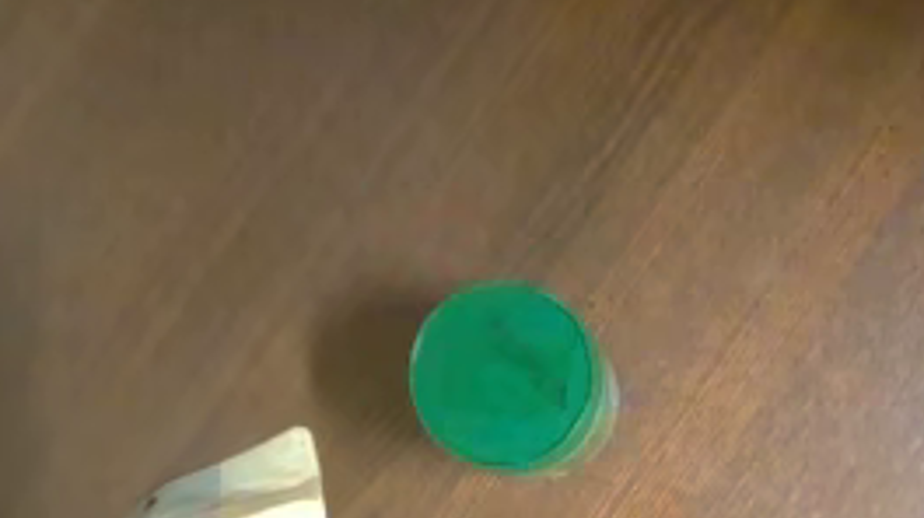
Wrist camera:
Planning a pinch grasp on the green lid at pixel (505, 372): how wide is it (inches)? 2.7 in.
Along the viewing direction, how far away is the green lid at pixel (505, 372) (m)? 0.400 m.
